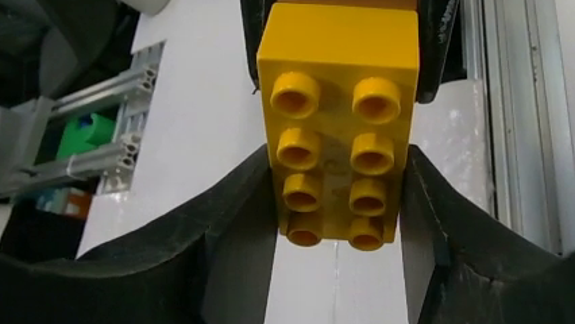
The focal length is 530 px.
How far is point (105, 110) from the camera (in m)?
0.837
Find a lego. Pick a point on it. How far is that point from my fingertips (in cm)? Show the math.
Where the fingertips would meet: pixel (339, 154), depth ≈ 14.9 cm
Lego: pixel (340, 50), depth ≈ 10.6 cm
Ahead = object depth − fingertip depth = 10.6 − 14.9 = -4.3 cm
Right of the fingertips ≈ 0.2 cm
Down from the fingertips ≈ -2.6 cm
Straight-line distance = √(ahead² + right² + down²) = √((-4.3)² + 0.2² + (-2.6)²) = 5.0 cm
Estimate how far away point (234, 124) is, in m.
0.644
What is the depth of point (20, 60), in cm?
271.6
